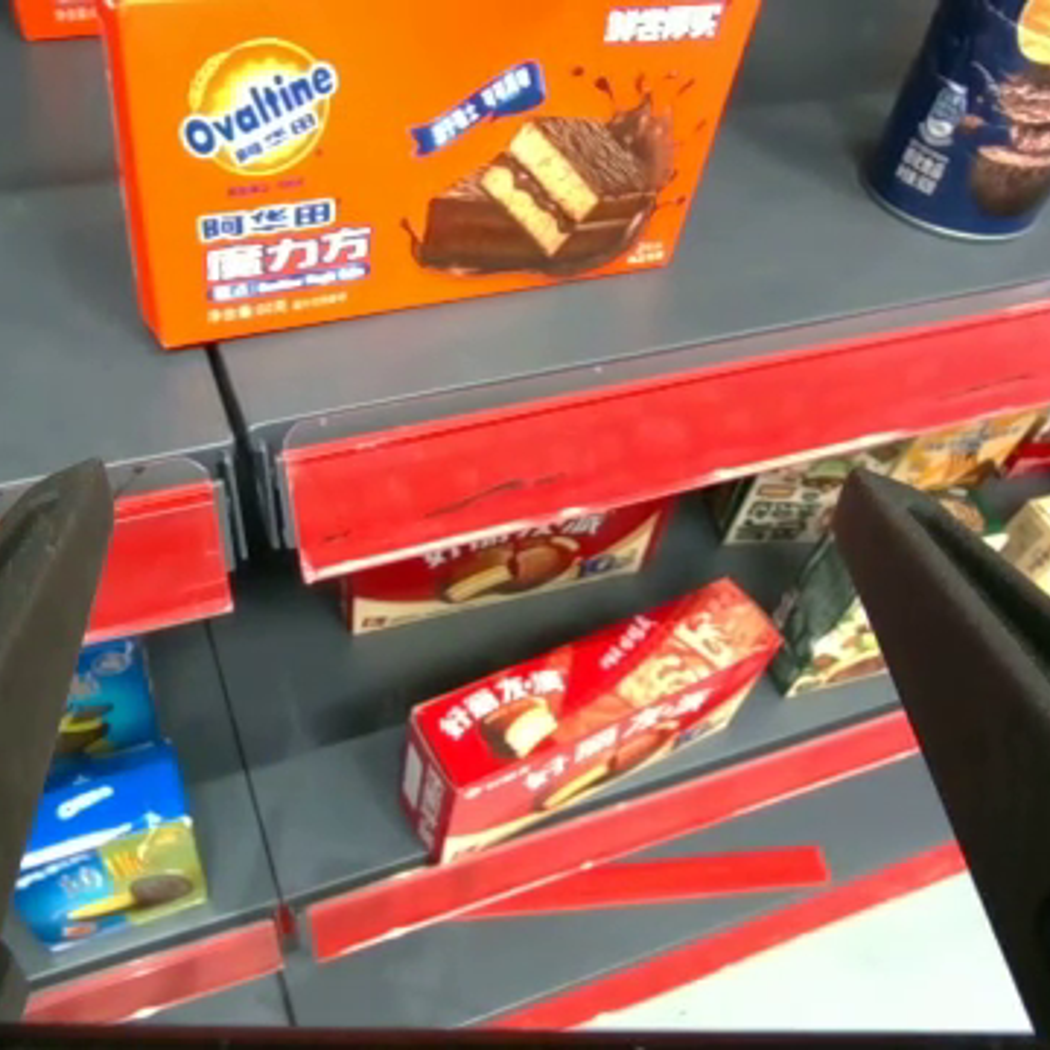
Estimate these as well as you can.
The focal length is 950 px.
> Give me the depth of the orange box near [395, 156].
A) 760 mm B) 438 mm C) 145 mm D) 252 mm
D
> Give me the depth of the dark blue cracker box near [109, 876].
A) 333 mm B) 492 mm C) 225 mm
B
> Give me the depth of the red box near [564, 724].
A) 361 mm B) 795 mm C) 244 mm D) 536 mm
D
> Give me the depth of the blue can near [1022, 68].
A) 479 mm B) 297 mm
B
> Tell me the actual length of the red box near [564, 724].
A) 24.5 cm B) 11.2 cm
A
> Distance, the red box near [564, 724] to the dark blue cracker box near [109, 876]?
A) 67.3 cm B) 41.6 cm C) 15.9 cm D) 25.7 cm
D
